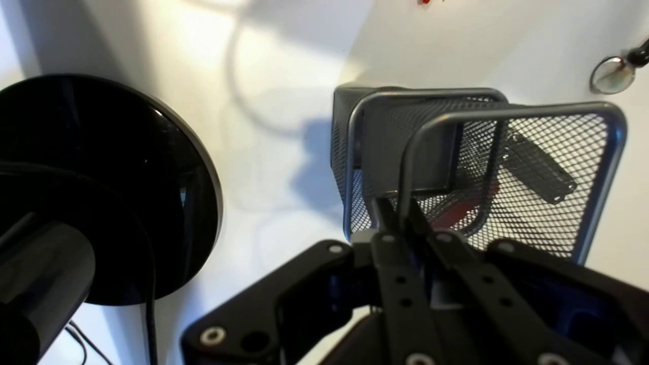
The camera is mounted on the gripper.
Please report the distance between the lens and point 239,247.
Close to 358 millimeters.
More than 240 millimeters between the camera and point 298,140?
Yes.
Find the distance between point 545,336 and point 298,140.
I'd say 265 millimeters.
Estimate how far from the lens point 273,160 is.
Close to 326 millimeters.
Point 450,300 and point 9,59: which is further from the camera?
Point 9,59 is further.
Determine whether point 46,226 or point 545,336 is closer to the camera.
The closer one is point 545,336.
